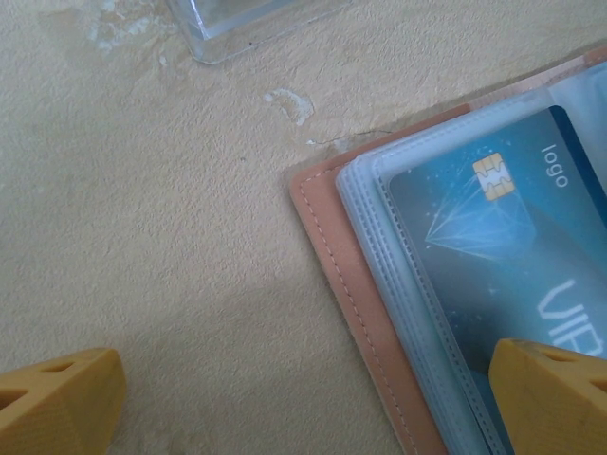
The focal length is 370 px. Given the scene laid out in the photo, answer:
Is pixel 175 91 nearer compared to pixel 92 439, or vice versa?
pixel 92 439

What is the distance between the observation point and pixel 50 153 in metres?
0.10

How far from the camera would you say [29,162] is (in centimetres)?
10.4

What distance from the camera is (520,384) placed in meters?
0.08

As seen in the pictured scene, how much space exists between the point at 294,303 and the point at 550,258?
2.74 inches

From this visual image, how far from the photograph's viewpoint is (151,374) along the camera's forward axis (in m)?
0.10

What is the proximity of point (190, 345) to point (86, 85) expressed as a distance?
82 millimetres

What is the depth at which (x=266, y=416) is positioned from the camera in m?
0.10

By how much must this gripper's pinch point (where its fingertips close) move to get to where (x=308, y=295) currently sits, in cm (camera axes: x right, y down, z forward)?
(0.2, -1.4, 1.1)

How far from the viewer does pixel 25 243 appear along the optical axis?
102mm

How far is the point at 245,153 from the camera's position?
10.9 centimetres

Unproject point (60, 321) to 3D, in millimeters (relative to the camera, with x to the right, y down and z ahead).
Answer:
(-66, 26, 100)

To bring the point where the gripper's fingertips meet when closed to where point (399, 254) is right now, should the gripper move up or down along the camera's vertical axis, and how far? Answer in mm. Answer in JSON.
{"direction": "up", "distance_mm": 27}

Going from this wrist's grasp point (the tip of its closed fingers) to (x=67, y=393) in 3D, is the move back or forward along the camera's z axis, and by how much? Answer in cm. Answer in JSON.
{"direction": "back", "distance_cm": 1.9}

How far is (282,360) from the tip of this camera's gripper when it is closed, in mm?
11

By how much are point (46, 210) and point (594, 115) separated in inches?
6.31

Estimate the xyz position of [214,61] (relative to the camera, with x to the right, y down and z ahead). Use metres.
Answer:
(-0.026, -0.049, 0.111)

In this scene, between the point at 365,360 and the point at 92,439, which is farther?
the point at 365,360

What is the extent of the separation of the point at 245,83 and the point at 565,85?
0.10 m

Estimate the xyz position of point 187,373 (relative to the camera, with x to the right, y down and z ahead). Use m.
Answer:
(-0.031, 0.041, 0.101)

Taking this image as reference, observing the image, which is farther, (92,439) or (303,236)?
(303,236)

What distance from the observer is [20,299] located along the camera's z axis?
0.328 feet

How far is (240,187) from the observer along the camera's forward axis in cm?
10.8

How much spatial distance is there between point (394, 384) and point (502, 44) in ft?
0.37

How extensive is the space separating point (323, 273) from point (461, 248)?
0.123 feet
